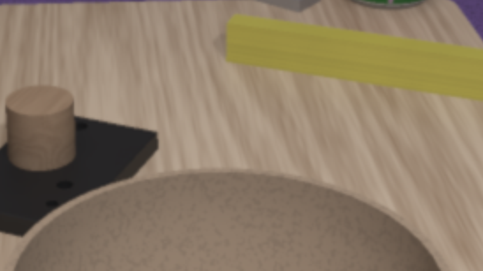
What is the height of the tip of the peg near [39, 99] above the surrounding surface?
26 mm
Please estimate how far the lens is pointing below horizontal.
28 deg
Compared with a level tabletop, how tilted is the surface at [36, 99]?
0 deg
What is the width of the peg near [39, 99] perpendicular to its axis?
28 mm
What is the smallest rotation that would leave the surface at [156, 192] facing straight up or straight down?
84 deg
